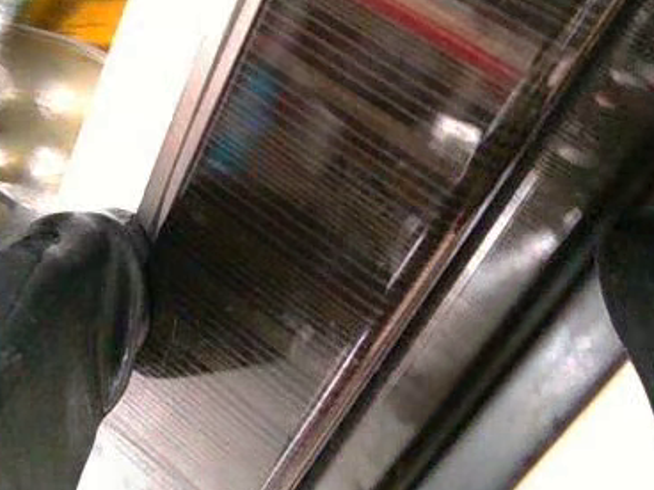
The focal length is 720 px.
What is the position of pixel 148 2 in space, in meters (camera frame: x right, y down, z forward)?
(-0.024, -0.032, 0.091)

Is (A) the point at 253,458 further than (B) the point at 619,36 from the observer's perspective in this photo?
Yes

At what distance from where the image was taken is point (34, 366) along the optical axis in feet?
0.216

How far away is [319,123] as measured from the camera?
87mm

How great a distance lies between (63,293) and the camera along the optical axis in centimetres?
7.3

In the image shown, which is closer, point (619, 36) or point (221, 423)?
point (619, 36)

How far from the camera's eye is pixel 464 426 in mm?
105

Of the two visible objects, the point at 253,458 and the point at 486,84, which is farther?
the point at 253,458

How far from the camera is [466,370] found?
0.329 feet

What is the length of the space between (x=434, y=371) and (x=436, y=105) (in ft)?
0.123

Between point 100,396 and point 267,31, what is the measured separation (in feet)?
0.157

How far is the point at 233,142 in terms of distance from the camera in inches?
3.64

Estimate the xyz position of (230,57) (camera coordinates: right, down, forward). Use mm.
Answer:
(-12, -24, 89)

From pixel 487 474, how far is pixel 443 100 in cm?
5.7

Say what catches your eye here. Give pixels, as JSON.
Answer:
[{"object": "dark ribbed glass panel", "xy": [368, 158]}]

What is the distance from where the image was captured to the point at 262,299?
0.099 m

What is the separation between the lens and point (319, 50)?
0.085 meters

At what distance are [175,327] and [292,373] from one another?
0.060ft
